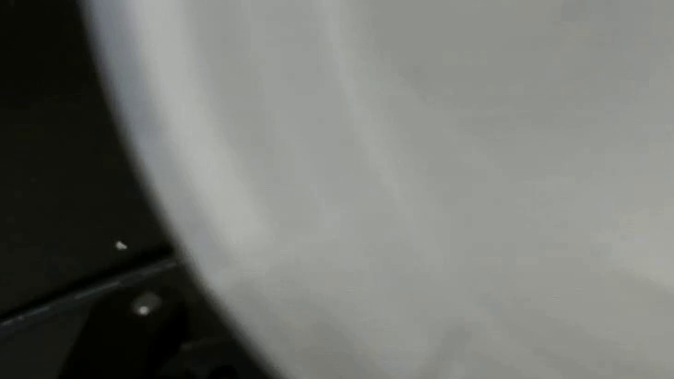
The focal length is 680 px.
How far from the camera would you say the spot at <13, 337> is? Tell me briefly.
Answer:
Close to 29.1 centimeters.
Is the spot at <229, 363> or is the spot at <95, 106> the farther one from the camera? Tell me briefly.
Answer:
The farther one is the spot at <95, 106>.
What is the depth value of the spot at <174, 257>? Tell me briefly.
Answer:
About 27.8 centimeters.
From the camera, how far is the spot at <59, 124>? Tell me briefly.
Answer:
26.2 centimeters or so.
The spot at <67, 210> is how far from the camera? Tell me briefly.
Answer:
It's about 27.3 centimeters away.
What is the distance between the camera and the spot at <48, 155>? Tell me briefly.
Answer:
Around 26.6 centimeters.
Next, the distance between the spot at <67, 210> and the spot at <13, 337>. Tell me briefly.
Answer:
It comes to 6.1 centimeters.
